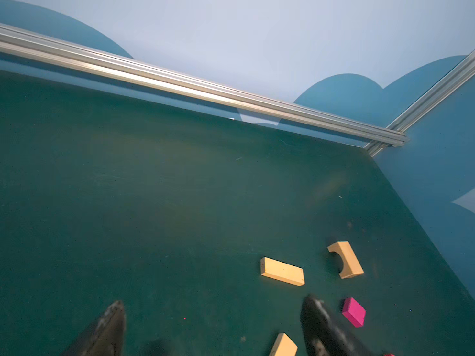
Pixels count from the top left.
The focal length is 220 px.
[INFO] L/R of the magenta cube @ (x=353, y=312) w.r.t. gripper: Right
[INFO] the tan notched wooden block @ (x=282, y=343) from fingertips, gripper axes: Right: 4.0 inches / down: 9.4 inches / forward: 4.6 inches
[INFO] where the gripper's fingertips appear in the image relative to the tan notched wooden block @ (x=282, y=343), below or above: Above
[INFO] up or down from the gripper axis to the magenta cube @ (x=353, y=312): Down
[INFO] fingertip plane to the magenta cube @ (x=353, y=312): 6.8 inches
